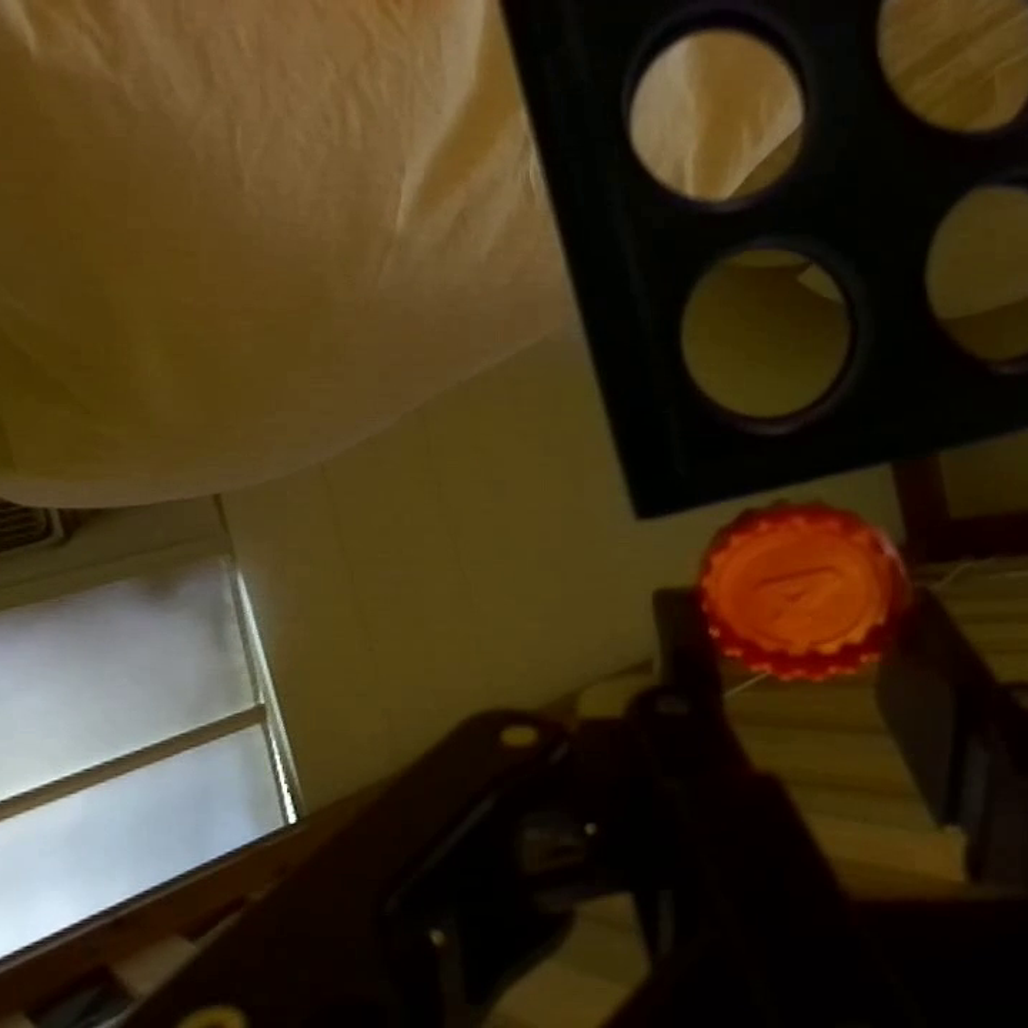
Question: For a 4.4 cm opening, is the red disc narrow enough?
A: Yes B: No
Answer: A

Question: I'd like the distance from the camera to the red disc.
A: 15.8 cm B: 34.5 cm
Answer: A

Question: What's the depth to the board?
A: 9.1 cm B: 14.2 cm
Answer: B

Question: need distance the board at (x=865, y=187) to the red disc at (x=798, y=591)
A: 10.4 cm B: 5.8 cm
Answer: B

